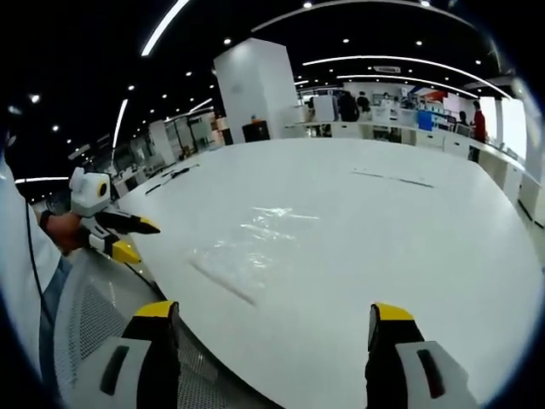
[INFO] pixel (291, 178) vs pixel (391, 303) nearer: Pixel (391, 303)
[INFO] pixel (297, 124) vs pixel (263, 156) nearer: Pixel (263, 156)
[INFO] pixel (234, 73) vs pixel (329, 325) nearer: Pixel (329, 325)
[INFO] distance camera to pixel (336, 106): 204cm
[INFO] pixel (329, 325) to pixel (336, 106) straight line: 261cm
